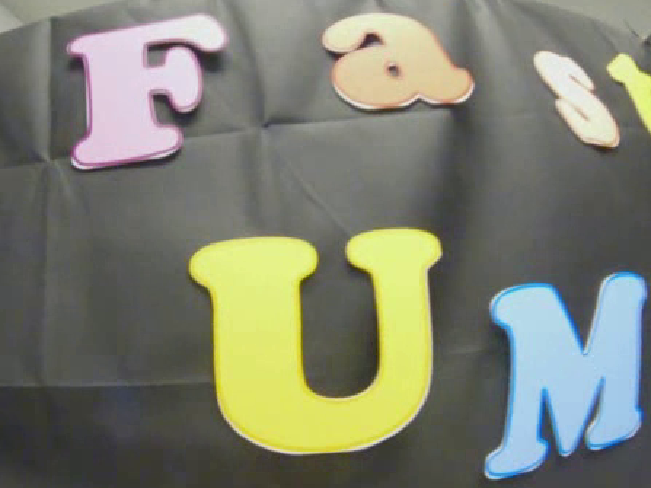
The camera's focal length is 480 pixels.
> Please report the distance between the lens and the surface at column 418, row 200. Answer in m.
0.761 m
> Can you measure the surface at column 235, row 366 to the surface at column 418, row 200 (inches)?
16.4 in
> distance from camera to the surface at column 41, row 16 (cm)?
204.6 cm
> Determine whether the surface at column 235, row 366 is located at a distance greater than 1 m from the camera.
no
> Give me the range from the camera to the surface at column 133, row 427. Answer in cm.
58.2 cm
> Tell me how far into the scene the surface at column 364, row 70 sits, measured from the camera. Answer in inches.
33.0 in
